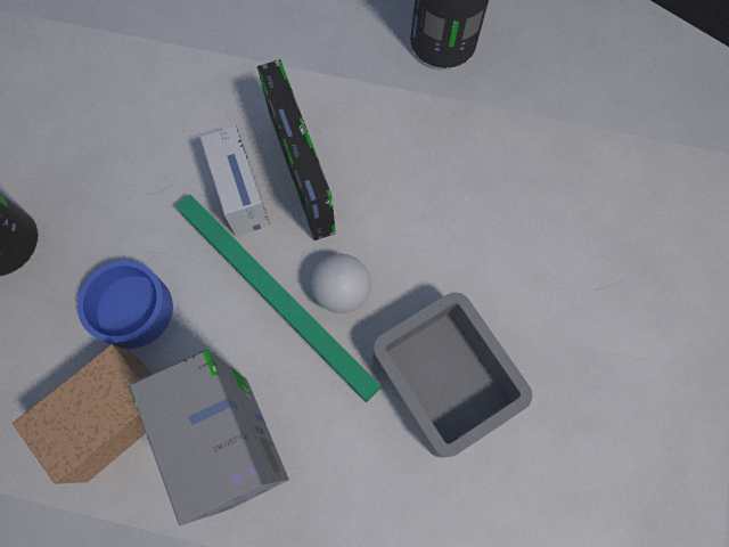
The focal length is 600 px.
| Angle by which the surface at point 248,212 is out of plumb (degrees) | 1 deg |
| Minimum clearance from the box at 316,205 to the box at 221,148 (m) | 0.026 metres |
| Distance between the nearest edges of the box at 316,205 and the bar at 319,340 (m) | 0.041 metres |
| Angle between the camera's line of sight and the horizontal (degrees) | 72 deg |
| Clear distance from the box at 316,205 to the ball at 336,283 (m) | 0.022 metres |
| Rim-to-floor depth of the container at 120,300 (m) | 0.021 metres |
